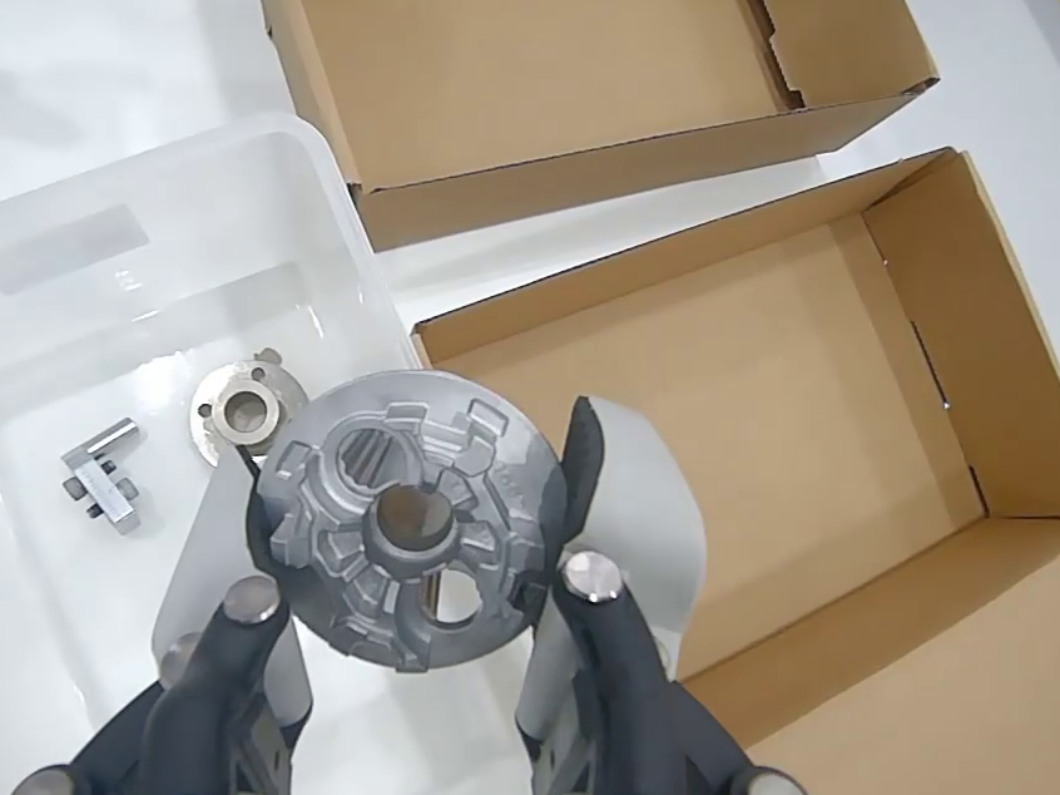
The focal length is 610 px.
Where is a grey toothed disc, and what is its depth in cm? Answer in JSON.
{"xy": [409, 536], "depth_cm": 10.5}
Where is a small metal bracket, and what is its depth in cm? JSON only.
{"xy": [103, 487], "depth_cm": 26.8}
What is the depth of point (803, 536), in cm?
31.9
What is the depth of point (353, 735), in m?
0.274
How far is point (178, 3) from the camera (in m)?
0.315
